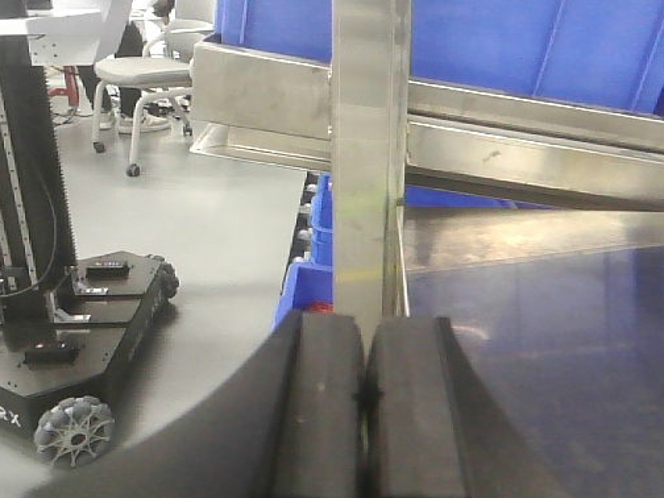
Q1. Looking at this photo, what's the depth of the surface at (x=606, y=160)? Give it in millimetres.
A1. Roughly 569 mm.

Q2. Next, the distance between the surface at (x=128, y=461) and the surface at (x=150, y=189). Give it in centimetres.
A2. Approximately 261.3 cm.

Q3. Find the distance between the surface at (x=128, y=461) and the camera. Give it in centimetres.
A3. It's 7.1 cm away.

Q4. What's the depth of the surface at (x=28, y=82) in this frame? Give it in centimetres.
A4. That's 115.6 cm.

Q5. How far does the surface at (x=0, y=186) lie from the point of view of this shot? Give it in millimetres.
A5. Somewhere near 1250 mm.

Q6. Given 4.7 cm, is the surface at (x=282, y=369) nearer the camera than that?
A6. no

